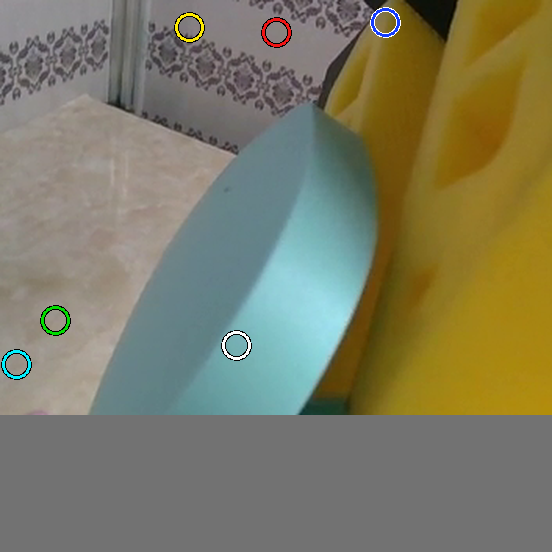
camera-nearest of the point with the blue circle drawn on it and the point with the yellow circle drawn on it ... the point with the blue circle drawn on it
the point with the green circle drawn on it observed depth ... 20 in
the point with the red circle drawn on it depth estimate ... 32 in
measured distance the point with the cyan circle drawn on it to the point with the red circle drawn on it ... 20 in
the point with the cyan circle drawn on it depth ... 18 in
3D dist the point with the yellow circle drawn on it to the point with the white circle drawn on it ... 34 in
